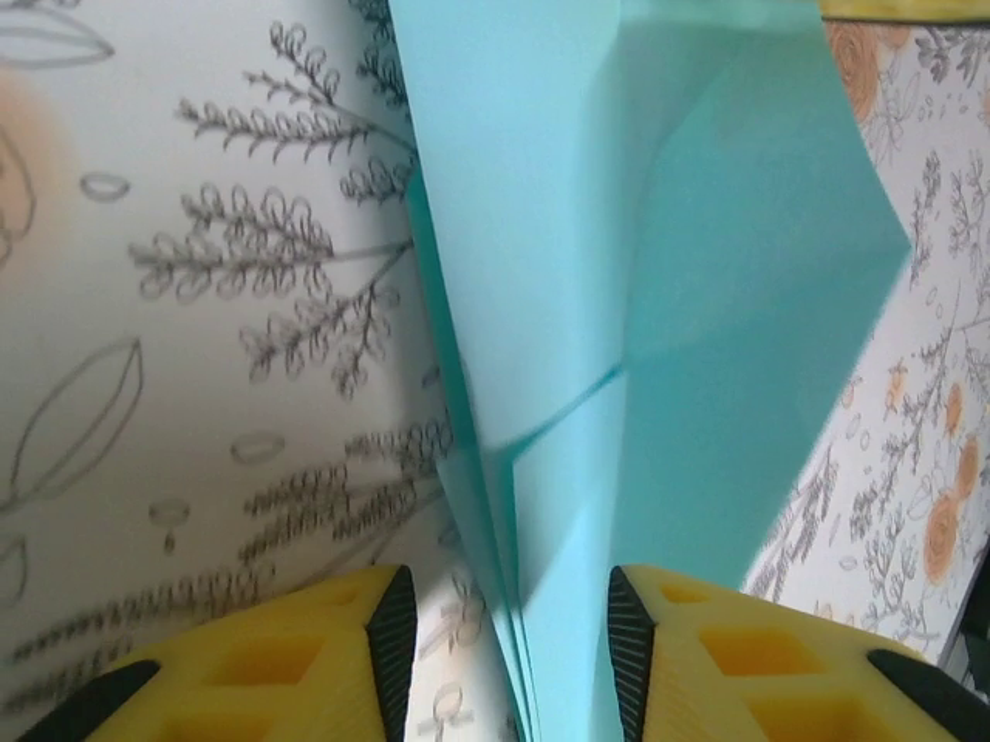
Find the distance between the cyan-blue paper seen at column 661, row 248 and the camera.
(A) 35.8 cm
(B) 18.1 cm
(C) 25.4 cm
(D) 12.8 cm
(D) 12.8 cm
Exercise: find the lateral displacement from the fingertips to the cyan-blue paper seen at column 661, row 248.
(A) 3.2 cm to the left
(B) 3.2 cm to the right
(B) 3.2 cm to the right
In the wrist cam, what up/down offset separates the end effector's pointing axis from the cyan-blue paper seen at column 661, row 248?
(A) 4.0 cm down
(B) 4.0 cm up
(B) 4.0 cm up
